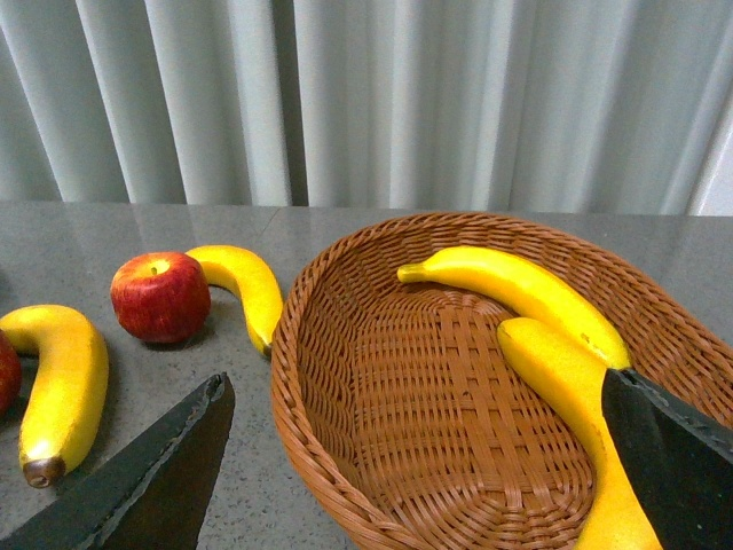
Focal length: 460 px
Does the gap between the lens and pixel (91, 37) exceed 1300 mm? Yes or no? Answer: No
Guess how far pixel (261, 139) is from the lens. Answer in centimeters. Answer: The camera is 60.3 cm from pixel (261, 139).
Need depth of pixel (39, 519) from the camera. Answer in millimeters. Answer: 61 mm.
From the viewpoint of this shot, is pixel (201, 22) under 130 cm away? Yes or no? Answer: Yes
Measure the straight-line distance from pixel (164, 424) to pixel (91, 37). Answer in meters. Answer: Roughly 0.627 m in a straight line.
